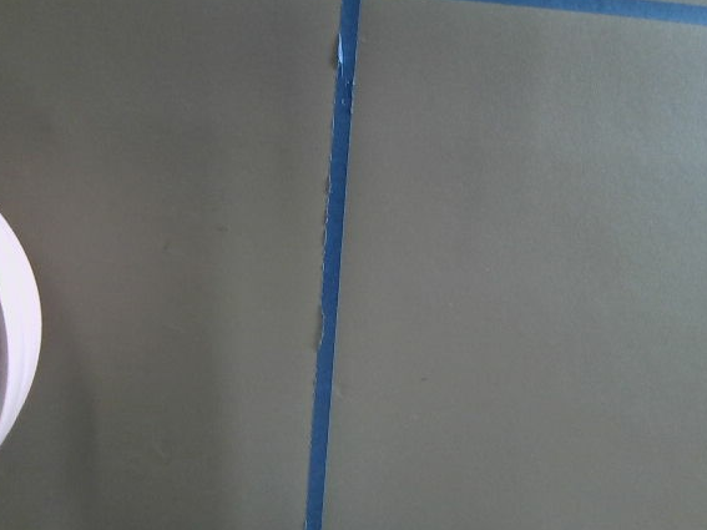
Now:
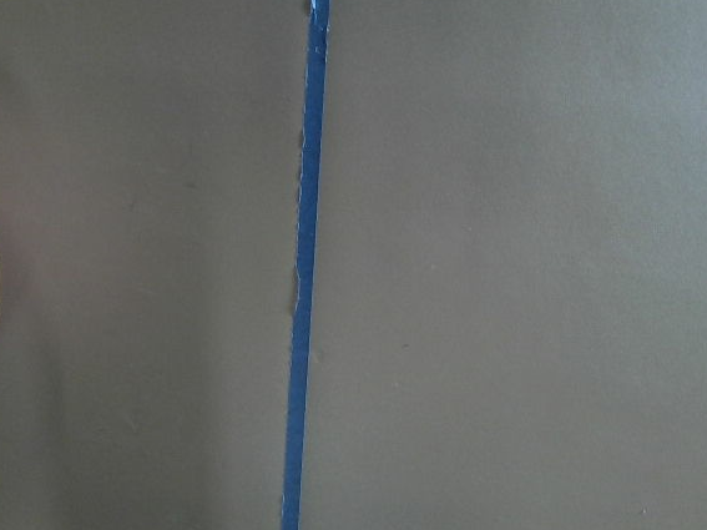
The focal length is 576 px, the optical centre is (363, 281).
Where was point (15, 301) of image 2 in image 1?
[54, 337]
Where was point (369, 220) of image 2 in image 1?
[391, 261]
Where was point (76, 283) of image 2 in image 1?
[112, 321]
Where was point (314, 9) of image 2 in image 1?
[341, 63]
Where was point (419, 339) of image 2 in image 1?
[437, 374]
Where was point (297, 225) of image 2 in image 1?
[322, 265]
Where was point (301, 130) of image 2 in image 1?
[327, 176]
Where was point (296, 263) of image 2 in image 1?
[320, 302]
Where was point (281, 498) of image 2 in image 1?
[304, 524]
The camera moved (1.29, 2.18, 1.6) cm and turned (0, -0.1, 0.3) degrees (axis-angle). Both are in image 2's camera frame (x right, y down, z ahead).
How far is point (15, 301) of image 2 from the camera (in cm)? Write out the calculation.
Match in image 1: (54, 337)
Lens distortion: small
Without the rotation = (54, 337) rotated by (0, 0.1, -0.3) degrees = (56, 339)
Disparity in x = 56 - 15 = 41 px
Pixels from centre = 56 - 363 = -307 px
Depth = (focal length * move right - pixels from centre * move ahead) / disparity = (576 * 1.29 - (-307) * 1.6) / 41 = (743.04 - (-491.2)) / 41 = 1234.24 / 41 = 30.1 cm
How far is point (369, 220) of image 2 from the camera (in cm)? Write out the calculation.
Match in image 1: (391, 261)
Lens distortion: small
Without the rotation = (391, 261) rotated by (0, 0.1, -0.3) degrees = (392, 261)
Disparity in y = 261 - 220 = 41 px
Pixels from centre = 261 - 281 = -20 px
Depth = (focal length * move down - pixels from centre * move ahead) / disparity = (576 * 2.18 - (-20) * 1.6) / 41 = (1255.68 - (-32)) / 41 = 1287.68 / 41 = 31.4 cm
